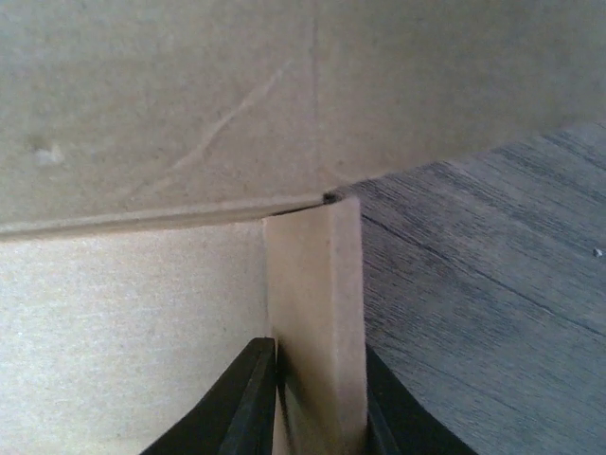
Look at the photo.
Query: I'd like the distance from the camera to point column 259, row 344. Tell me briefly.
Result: Around 88 millimeters.
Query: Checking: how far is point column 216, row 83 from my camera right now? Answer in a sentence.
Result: I'd estimate 109 millimeters.
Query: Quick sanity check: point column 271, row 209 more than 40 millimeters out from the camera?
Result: yes
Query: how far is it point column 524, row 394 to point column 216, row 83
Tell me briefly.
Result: Roughly 129 millimeters in a straight line.
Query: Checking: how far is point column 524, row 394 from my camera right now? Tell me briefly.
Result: Maybe 108 millimeters.
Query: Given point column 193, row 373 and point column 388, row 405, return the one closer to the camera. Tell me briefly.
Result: Looks like point column 388, row 405.
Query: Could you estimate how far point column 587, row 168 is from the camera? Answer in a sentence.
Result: Its depth is about 109 millimeters.
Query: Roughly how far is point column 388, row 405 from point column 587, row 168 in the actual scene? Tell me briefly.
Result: About 97 millimeters.
